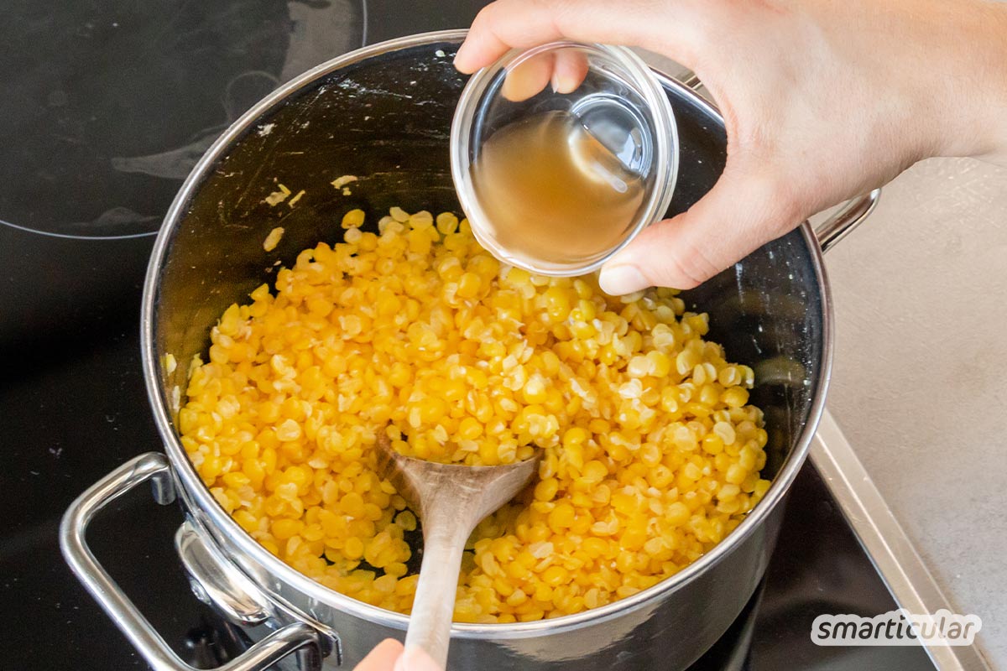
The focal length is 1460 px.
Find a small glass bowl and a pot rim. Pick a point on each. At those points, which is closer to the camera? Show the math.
Small glass bowl: pixel (597, 110), depth: about 49.6 cm
Pot rim: pixel (367, 608), depth: about 40.8 cm
Compare the depths: 40.8 < 49.6
Closer: pot rim
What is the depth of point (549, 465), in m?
0.511
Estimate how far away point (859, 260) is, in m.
0.591
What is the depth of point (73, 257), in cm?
53.4
